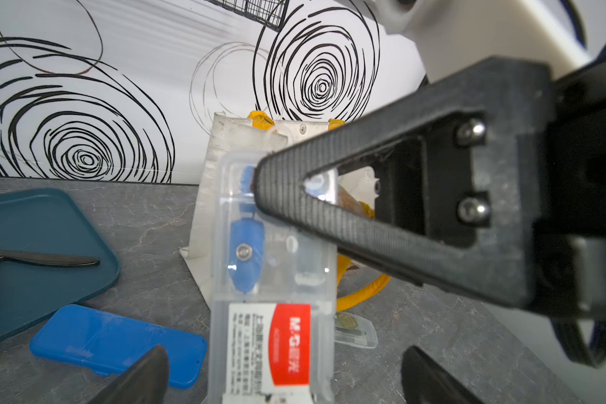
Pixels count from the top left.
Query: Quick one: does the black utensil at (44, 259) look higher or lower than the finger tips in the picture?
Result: higher
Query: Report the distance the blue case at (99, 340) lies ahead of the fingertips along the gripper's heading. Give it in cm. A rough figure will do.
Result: 10 cm
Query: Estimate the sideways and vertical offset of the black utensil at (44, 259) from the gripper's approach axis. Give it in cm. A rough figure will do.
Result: 30 cm left / 9 cm down
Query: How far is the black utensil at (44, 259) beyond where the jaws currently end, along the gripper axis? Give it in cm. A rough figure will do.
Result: 18 cm
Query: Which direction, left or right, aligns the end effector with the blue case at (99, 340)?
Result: left
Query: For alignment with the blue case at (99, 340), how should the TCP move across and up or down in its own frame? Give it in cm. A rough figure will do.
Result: 19 cm left / 13 cm down
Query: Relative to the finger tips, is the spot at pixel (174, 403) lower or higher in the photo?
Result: lower
